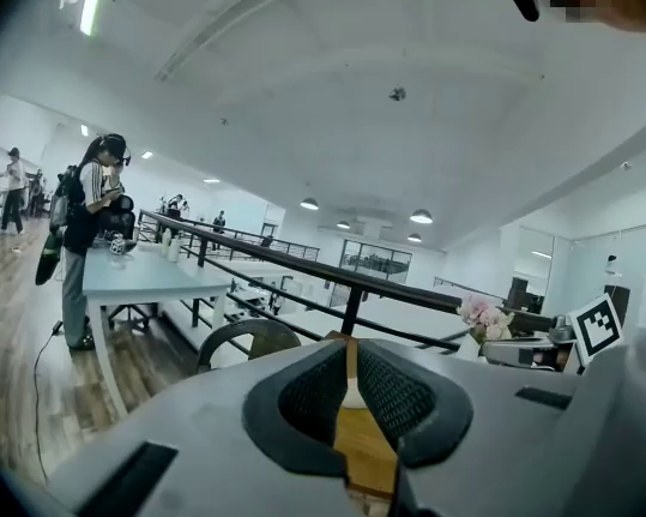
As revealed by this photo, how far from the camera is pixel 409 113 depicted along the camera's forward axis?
2184 mm

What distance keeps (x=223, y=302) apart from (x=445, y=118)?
11.829 ft

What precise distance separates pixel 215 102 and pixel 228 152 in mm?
1170

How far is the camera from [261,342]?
0.919 meters

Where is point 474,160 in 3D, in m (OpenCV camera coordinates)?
(2.863, -1.910, 2.499)

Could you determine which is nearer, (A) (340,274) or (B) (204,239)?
(A) (340,274)

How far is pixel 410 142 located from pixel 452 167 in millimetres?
1128

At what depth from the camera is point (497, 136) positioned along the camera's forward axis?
1725 millimetres

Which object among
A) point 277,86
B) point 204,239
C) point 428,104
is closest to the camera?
point 204,239

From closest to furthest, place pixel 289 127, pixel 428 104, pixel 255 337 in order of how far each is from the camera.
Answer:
pixel 255 337 < pixel 428 104 < pixel 289 127

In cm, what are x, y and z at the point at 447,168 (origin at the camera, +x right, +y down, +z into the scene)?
(264.4, -195.3, 309.2)

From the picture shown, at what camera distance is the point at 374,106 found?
2.296 metres

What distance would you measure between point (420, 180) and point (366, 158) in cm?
148.1

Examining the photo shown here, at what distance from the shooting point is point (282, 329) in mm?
895

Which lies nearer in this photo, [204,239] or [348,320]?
[348,320]

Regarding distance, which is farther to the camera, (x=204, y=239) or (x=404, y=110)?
(x=404, y=110)

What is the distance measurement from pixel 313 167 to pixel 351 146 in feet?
4.913

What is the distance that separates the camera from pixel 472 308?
42.8cm

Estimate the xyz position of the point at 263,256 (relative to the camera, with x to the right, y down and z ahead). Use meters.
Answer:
(-0.377, -0.014, 1.132)

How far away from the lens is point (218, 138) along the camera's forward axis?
129.68 inches

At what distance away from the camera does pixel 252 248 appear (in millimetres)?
1178

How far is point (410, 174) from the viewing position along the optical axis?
3838 mm

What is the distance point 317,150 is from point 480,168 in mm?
3666
